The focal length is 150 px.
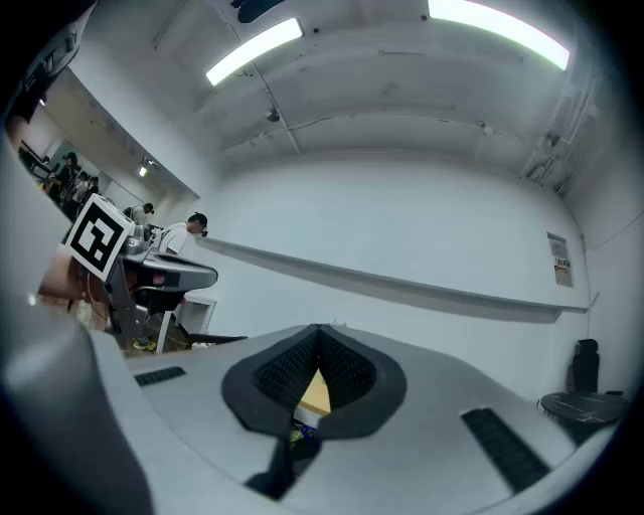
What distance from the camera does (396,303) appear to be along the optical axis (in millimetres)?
1117

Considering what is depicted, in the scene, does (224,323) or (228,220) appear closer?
(224,323)

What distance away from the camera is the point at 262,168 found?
221.5 cm

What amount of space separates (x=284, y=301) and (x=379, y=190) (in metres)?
1.424

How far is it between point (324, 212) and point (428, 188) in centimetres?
105.6

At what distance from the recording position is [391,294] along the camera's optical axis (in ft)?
3.793

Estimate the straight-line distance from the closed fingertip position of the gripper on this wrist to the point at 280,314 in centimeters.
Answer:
141.1

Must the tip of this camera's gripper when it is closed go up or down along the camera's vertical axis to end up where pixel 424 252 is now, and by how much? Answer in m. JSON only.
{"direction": "up", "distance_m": 0.063}

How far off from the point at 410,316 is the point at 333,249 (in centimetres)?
82.3

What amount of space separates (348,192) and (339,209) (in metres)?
0.233

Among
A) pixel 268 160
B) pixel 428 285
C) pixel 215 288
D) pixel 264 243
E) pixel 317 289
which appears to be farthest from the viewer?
pixel 268 160

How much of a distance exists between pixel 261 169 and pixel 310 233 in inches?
67.13

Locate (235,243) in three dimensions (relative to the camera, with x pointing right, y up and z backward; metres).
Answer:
(-1.032, 0.124, -1.674)

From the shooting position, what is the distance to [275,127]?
1.776 m

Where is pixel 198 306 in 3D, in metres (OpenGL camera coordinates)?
(-1.614, -0.681, -1.608)

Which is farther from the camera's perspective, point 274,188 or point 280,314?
point 274,188

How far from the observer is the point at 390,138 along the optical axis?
1470mm

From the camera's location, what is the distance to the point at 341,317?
3.941 ft

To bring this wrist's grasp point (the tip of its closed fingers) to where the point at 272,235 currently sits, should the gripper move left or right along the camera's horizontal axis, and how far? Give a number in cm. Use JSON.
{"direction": "left", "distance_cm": 51.6}

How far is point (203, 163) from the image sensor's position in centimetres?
212.2

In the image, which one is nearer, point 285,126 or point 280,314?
point 280,314

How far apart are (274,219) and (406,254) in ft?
4.440

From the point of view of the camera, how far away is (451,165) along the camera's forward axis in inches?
49.38

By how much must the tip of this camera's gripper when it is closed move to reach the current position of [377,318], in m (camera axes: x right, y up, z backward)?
(0.449, -0.457, -1.009)

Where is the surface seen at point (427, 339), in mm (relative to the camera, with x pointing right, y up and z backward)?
(803, -654, -938)

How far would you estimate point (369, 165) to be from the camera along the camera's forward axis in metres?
1.548

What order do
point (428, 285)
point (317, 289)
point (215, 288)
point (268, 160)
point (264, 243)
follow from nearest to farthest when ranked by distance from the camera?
point (428, 285) < point (317, 289) < point (264, 243) < point (215, 288) < point (268, 160)
